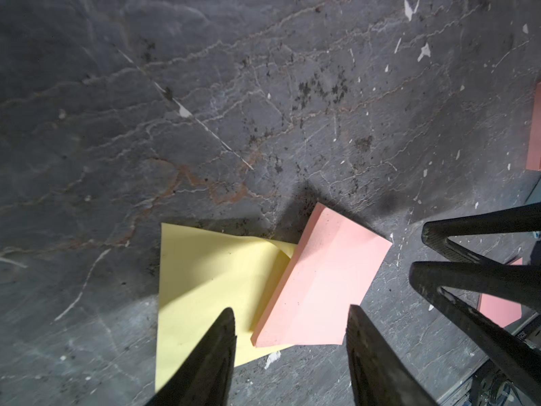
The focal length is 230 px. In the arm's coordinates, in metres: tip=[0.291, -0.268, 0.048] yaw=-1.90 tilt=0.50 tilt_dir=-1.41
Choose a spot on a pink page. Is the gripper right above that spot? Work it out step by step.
Pink page: at (340, 252)
Where the gripper would land: (272, 290)
Offset right in the image ≈ 0.040 m
Offset up in the image ≈ 0.012 m
Image right, in the arm's axes = (cos(yaw), sin(yaw)) = (cos(-1.90), sin(-1.90)) = (-0.323, -0.946)
Image up, in the arm's axes = (-sin(yaw), cos(yaw)) = (0.946, -0.323)
Move = offset right × image right + offset up × image up = 0.040 × (-0.323, -0.946) + 0.012 × (0.946, -0.323) = (-0.002, -0.042) m
Goal = tip + move = (0.291, -0.268) + (-0.002, -0.042) = (0.289, -0.310) m
Distance to move = √((-0.002)² + (-0.042)²) = 0.042 m
Lined up (within 0.02 m)? 0.042 ≥ 0.02, so no
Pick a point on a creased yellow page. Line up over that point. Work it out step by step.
Creased yellow page: at (219, 271)
Where the gripper would land: (272, 290)
Offset right in the image ≈ -0.023 m
Offset up in the image ≈ 0.013 m
Image right, in the arm's axes = (cos(yaw), sin(yaw)) = (cos(-1.90), sin(-1.90)) = (-0.323, -0.946)
Image up, in the arm's axes = (-sin(yaw), cos(yaw)) = (0.946, -0.323)
Move = offset right × image right + offset up × image up = -0.023 × (-0.323, -0.946) + 0.013 × (0.946, -0.323) = (0.020, 0.018) m
Goal = tip + move = (0.291, -0.268) + (0.020, 0.018) = (0.311, -0.250) m
Distance to move = √(0.020² + 0.018²) = 0.027 m
Lined up before moving (within 0.02 m)? 0.027 ≥ 0.02, so no
